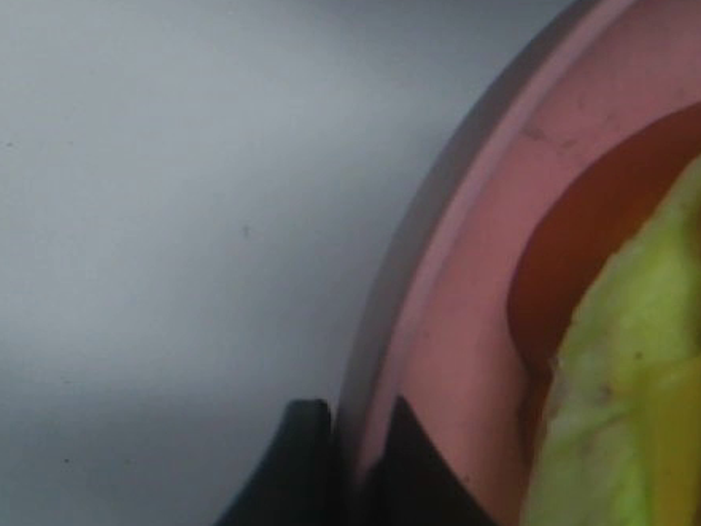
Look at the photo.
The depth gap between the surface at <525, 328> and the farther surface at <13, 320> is 8 cm.
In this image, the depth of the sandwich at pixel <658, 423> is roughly 12 cm.
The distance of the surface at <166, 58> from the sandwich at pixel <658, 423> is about 17 cm.
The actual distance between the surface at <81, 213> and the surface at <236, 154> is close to 5 cm.
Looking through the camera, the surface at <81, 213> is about 22 cm away.
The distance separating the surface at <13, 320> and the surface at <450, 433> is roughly 14 cm.
